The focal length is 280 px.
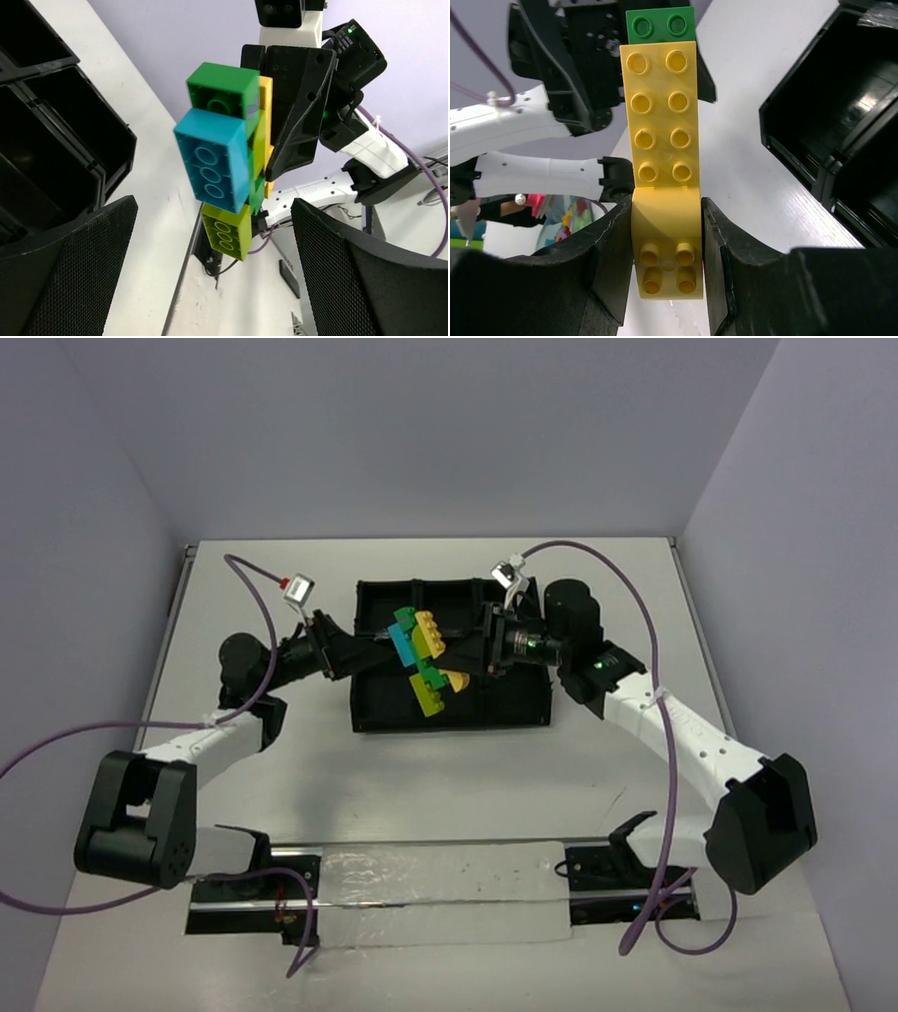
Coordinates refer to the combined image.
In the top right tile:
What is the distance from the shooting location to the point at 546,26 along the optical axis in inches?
7.73

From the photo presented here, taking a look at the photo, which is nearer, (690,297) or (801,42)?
(690,297)

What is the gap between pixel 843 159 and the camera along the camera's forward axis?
0.254 meters

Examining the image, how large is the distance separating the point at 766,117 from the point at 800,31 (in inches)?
6.86

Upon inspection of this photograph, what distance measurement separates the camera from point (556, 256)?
6.8 centimetres

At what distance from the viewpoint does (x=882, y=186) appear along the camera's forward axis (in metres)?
0.288

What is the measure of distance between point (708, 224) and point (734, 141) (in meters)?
0.386

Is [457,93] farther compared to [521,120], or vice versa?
[457,93]

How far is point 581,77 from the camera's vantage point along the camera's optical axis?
232mm

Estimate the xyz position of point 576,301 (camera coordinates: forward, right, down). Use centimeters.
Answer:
(6.4, -2.4, 3.1)

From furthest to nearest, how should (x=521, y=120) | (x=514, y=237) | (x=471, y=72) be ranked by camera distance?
(x=514, y=237) > (x=471, y=72) > (x=521, y=120)

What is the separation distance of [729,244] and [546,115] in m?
0.335

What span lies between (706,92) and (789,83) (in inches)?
6.63

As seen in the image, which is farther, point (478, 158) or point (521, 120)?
point (478, 158)

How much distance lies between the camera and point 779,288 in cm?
3.8

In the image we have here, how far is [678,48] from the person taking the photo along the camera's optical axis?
114mm

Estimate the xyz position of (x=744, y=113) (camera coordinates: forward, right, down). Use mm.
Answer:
(469, 112, -90)

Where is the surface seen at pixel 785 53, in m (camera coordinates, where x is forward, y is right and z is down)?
(0.428, 0.167, -0.179)

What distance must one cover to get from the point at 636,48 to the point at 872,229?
26.8 centimetres

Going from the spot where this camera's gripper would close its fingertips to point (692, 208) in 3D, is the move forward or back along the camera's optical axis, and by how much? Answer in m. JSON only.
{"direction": "back", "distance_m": 0.026}

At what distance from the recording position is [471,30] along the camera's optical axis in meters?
0.528

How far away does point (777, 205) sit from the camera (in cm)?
38.3

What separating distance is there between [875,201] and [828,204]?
5.1cm

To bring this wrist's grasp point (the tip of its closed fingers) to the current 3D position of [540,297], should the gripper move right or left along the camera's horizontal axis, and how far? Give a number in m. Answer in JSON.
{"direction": "left", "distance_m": 0.021}

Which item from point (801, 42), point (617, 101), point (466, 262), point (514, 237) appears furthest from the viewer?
point (514, 237)

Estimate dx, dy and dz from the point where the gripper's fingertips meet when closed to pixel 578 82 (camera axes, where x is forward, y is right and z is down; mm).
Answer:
(49, -68, -80)

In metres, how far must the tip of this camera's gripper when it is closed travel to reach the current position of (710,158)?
0.375
